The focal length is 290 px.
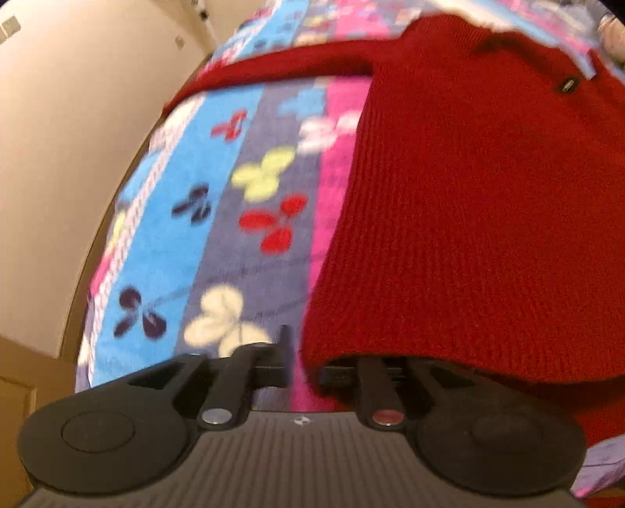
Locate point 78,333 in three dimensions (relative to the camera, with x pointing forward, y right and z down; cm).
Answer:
(86.3, -88.7, 28.1)

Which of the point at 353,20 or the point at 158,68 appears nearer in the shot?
the point at 353,20

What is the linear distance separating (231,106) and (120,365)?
14.10 inches

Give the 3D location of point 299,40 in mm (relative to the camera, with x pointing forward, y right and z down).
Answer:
(474, -10, -456)

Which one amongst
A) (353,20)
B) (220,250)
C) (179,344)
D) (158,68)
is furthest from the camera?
(158,68)

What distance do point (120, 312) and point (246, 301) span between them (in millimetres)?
138

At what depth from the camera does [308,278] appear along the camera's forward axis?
21.0 centimetres

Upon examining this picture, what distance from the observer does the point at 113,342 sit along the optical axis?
0.225 meters

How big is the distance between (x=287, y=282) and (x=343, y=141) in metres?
0.158

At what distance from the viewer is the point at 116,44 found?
3.002 ft

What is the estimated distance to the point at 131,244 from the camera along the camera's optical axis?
0.280 m

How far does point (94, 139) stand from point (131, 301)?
46.12 inches

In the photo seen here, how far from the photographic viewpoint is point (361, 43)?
0.360m

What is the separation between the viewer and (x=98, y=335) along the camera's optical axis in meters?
0.234

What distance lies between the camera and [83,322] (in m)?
0.893

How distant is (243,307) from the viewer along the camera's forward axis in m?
0.211

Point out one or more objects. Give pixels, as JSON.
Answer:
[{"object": "red ribbed knit sweater", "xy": [469, 219]}, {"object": "small dark tag", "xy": [567, 84]}]

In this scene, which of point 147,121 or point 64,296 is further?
point 147,121
